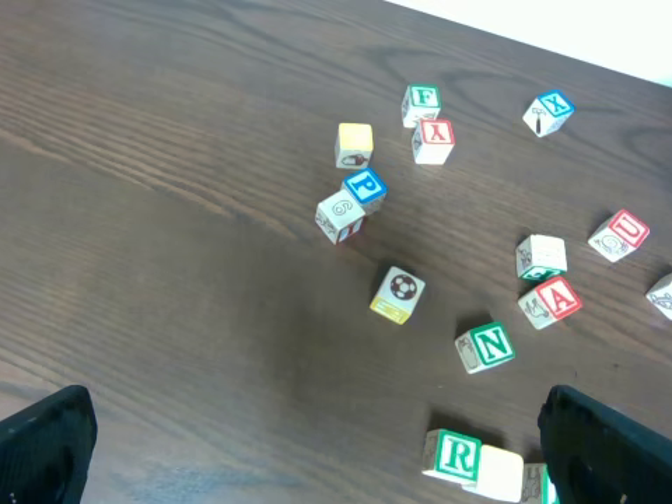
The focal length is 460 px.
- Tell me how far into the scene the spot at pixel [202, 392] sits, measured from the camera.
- About 0.334 meters
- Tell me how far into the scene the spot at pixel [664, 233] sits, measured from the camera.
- About 0.457 meters
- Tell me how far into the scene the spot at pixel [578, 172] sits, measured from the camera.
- About 0.476 meters
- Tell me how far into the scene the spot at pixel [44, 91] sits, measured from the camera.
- About 0.434 meters
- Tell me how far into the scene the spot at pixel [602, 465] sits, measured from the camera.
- About 0.075 meters
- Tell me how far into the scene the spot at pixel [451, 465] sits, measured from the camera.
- About 0.308 meters
